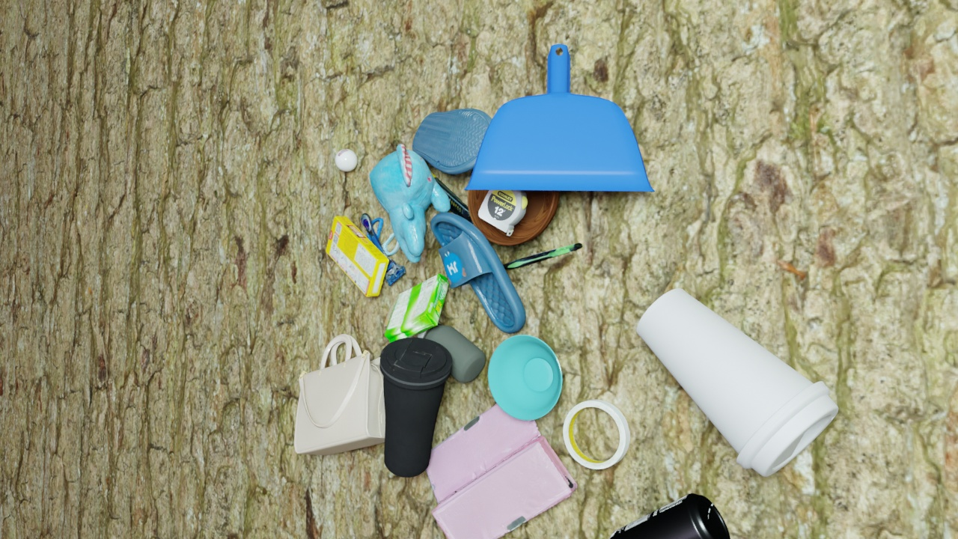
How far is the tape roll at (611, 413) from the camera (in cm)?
95.8
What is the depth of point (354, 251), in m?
1.181
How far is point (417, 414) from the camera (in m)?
0.996
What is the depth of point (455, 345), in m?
1.045
